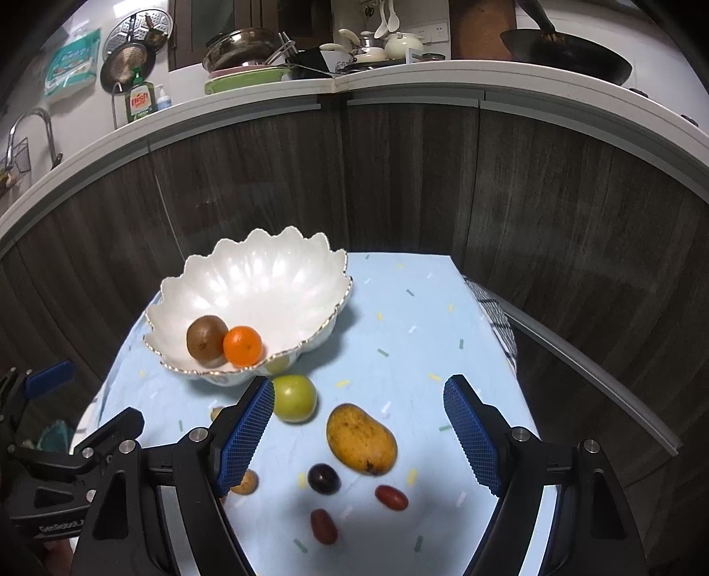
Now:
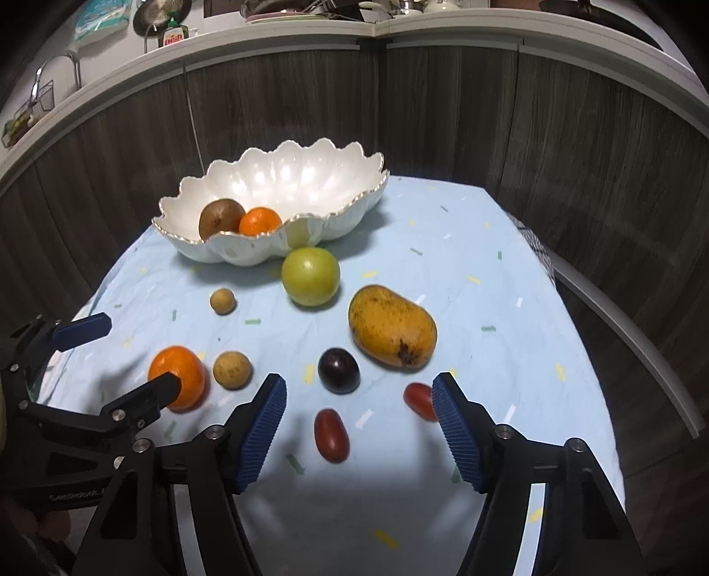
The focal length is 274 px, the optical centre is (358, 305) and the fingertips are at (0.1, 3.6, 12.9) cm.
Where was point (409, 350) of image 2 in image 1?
[374, 467]
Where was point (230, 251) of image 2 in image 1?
[221, 378]
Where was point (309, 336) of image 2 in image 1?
[297, 447]
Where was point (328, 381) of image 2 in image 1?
[316, 487]
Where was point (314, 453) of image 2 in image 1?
[313, 539]
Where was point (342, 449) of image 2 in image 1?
[333, 535]
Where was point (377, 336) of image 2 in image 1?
[349, 457]
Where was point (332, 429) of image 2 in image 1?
[323, 523]
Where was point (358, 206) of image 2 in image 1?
[328, 326]
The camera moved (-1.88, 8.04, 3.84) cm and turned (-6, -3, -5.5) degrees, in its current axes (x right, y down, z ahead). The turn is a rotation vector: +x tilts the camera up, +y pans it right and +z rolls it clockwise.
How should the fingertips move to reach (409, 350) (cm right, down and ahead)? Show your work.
Match in image 1: (374, 467)
Lens distortion: too large to triangulate
Estimated depth ≈ 15.9 cm
Right of the camera ≈ 3.1 cm
Down from the camera ≈ 2.7 cm
Offset = (right, down, depth) − fingertips = (3.1, 2.7, 15.9) − (0.1, 3.6, 12.9) = (3.0, -0.9, 3.0) cm
Is that point where the fingertips would close? no
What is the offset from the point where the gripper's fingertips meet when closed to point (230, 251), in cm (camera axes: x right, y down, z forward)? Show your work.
Match in image 1: (221, 378)
Lens distortion: too large to triangulate
Estimated depth ≈ 20.6 cm
Right of the camera ≈ -10.6 cm
Down from the camera ≈ -4.5 cm
Offset = (right, down, depth) − fingertips = (-10.6, -4.5, 20.6) − (0.1, 3.6, 12.9) = (-10.7, -8.1, 7.7) cm
Is that point where the fingertips would close? no
